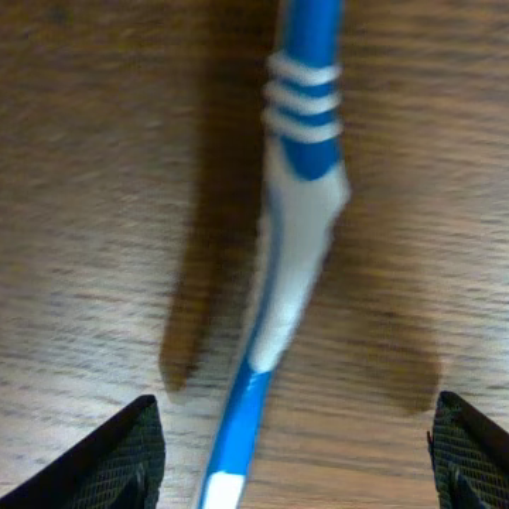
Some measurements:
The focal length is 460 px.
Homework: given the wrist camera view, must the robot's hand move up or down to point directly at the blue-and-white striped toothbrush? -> Up
